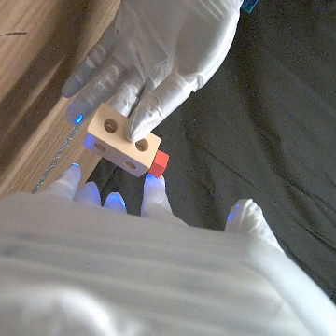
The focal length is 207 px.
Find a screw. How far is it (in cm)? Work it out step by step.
Location: (157, 165)
Opposite edges: (154, 175), (164, 153)
Size in the image = √((164 - 154)² + (175 - 153)²) = 24 px
Actual size ≈ 2.1 cm
Depth = focal length × actual size / size in the image = 207 × 2.1 / 24 = 18.1 cm
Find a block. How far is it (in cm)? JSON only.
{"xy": [125, 142], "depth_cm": 17.8}
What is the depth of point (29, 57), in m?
0.195
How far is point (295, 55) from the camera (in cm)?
71.5
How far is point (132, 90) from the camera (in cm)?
20.8
